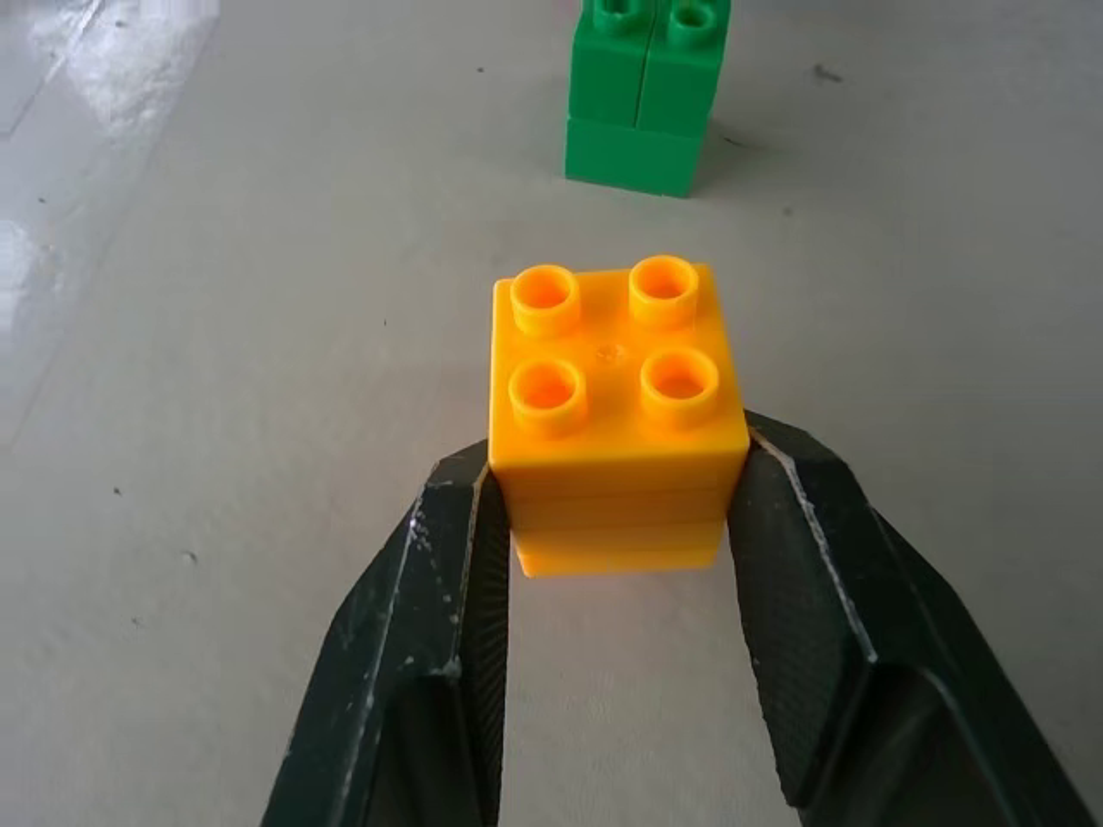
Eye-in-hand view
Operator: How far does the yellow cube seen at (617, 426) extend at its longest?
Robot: About 0.047 metres.
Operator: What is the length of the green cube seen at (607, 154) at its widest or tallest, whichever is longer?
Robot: About 0.030 metres.
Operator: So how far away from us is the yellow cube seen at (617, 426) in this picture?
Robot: About 0.086 metres.
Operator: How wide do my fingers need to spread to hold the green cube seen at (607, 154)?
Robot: About 0.013 metres.
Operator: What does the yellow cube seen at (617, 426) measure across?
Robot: About 0.032 metres.
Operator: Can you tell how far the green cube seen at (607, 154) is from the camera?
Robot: About 0.157 metres.
